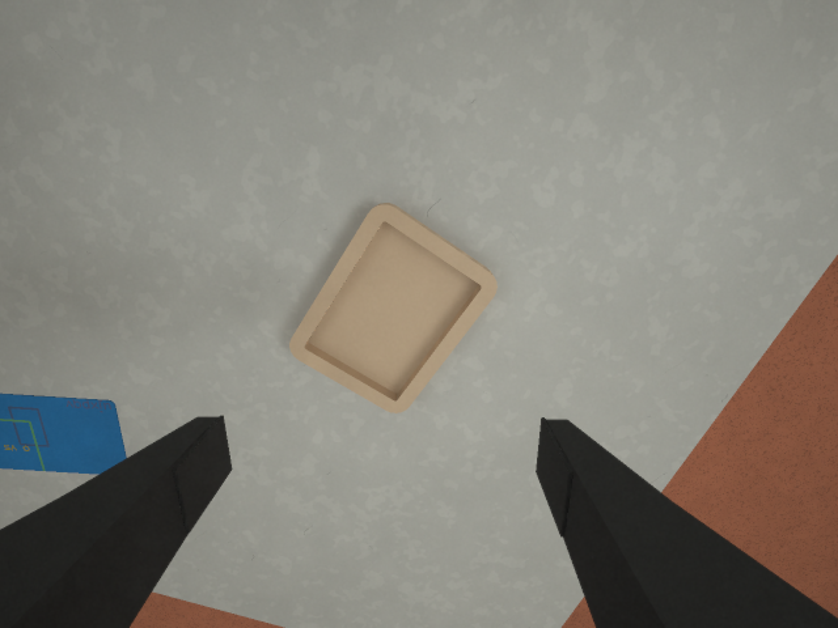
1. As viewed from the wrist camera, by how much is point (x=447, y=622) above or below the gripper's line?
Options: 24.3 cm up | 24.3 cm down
24.3 cm down
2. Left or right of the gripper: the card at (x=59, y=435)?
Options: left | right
left
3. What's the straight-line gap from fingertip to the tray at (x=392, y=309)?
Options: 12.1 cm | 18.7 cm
12.1 cm
